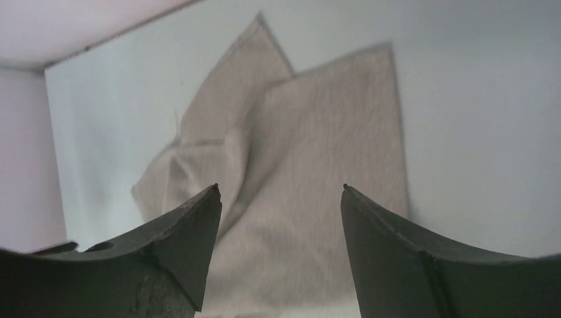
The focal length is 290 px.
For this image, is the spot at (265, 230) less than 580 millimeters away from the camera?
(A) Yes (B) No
A
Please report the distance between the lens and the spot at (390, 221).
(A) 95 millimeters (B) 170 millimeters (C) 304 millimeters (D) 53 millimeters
A
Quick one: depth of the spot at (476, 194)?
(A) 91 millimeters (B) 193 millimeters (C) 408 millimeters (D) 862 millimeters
B
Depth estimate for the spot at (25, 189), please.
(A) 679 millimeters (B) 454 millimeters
A
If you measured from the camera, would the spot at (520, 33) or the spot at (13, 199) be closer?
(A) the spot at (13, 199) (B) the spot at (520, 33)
B
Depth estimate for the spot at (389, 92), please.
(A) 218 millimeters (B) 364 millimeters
A
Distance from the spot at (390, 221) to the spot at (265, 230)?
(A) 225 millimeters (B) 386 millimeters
A
